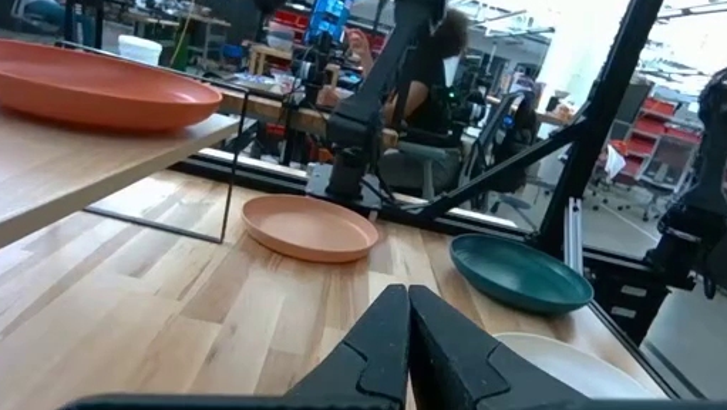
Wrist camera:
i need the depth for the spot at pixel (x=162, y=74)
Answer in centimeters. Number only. 48.9
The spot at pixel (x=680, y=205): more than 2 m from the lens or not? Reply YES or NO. NO
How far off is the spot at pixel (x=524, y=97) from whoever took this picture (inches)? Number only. 88.1
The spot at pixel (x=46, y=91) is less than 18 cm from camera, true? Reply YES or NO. NO
